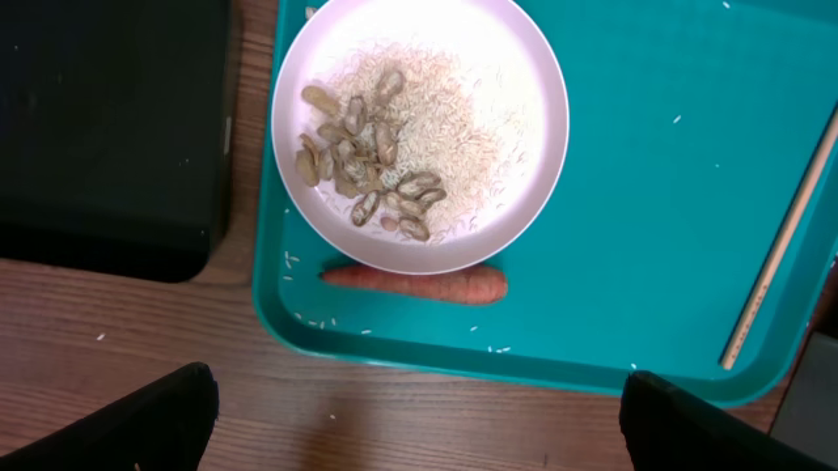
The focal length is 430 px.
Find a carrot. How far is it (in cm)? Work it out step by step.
Pixel: (475, 285)
Edge pixels: (338, 285), (507, 285)
Apparent size = 507 - 338 = 169 px
Physical size ≈ 11.7 cm
Depth = focal length · physical size / apparent size = 430 · 11.7 / 169 = 29.8 cm
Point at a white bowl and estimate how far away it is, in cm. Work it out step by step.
Pixel: (499, 37)
Edge pixels: (273, 137), (567, 137)
Apparent size = 567 - 273 = 294 px
Physical size ≈ 18.8 cm
Depth = focal length · physical size / apparent size = 430 · 18.8 / 294 = 27.5 cm
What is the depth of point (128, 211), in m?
0.286
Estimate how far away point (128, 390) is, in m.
0.321
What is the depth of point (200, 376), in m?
0.089
